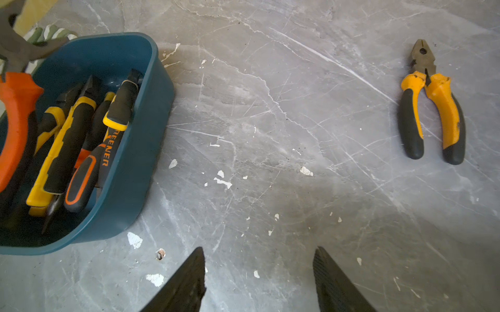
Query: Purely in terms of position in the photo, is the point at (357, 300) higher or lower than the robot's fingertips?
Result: lower
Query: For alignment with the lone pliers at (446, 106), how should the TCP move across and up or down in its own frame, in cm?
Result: 21.8 centimetres to the right; 4.7 centimetres up
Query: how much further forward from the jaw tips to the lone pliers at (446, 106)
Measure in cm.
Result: 14.4 centimetres
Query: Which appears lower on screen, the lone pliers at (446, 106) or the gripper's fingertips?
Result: the gripper's fingertips
